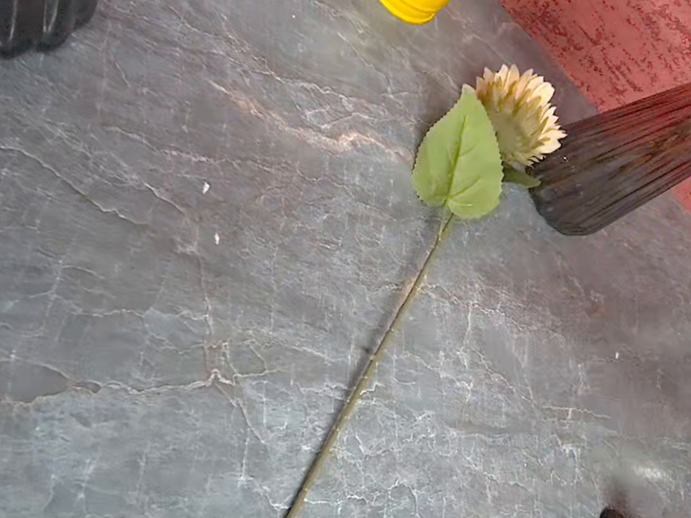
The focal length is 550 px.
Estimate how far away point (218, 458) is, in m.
0.287
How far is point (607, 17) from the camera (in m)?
0.610
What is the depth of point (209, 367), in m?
0.295
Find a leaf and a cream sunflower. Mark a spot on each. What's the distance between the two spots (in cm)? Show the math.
Leaf: pixel (459, 152), depth ~ 43.0 cm
Cream sunflower: pixel (513, 94), depth ~ 45.6 cm
Difference across the image ~ 6.7 cm
Depth difference = 45.6 - 43.0 = 2.6 cm
Straight-line distance = sqrt(difference across the image**2 + depth difference**2) = sqrt(6.7**2 + 2.6**2) = 7.2 cm
